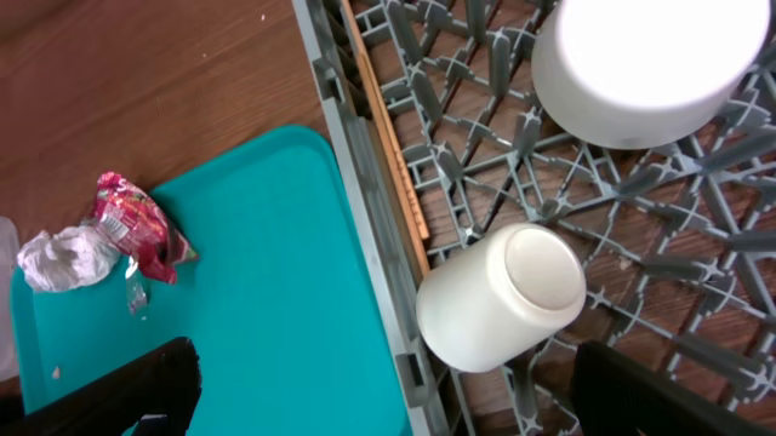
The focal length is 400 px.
What 3D move, in the hand's own frame, puts the fingertips on the white cup near x=643, y=61?

13.5 centimetres to the right, then 6.0 centimetres up, then 14.9 centimetres forward

For alignment with the red snack wrapper near x=127, y=217, what lateral step should the arm take?

25.1 centimetres to the left

In the direction the gripper is pointing, how far off is the red snack wrapper near x=127, y=217?

About 27.1 centimetres

